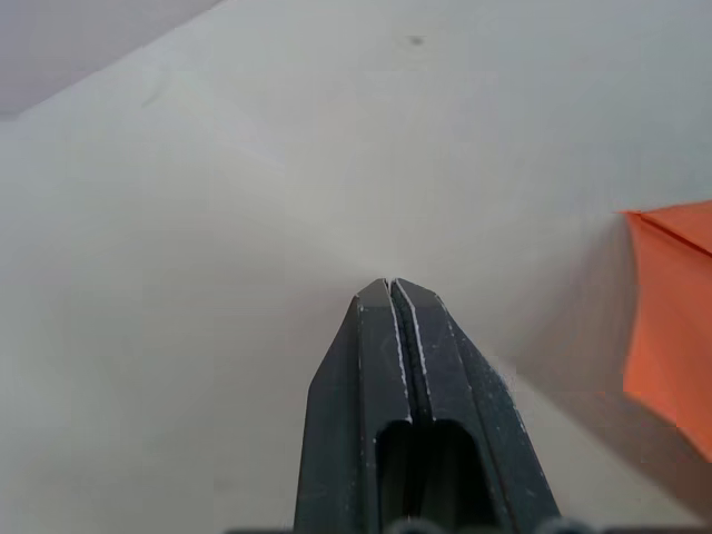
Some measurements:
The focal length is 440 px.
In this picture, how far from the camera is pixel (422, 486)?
6.2 centimeters

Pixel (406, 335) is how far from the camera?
7.2 centimeters

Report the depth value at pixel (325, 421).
6.1 centimeters

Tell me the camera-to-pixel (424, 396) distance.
6.2 centimeters

